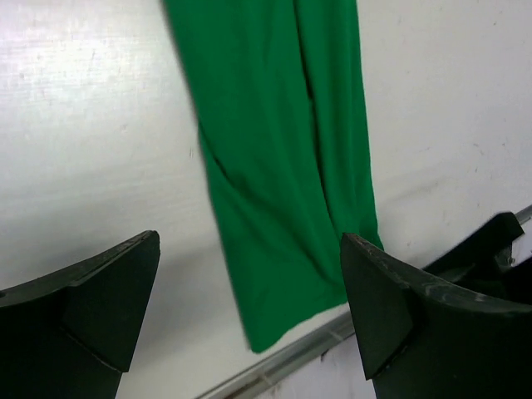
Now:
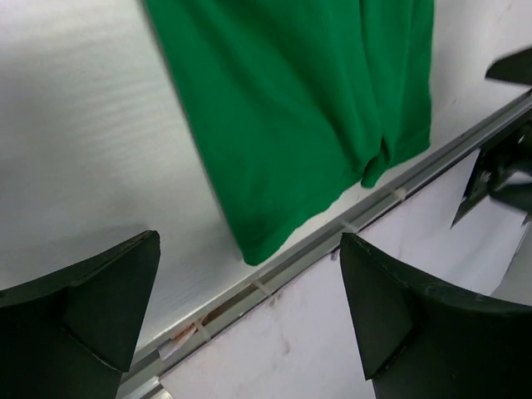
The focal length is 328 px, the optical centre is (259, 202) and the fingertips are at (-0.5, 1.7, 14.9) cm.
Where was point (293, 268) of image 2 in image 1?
[290, 366]
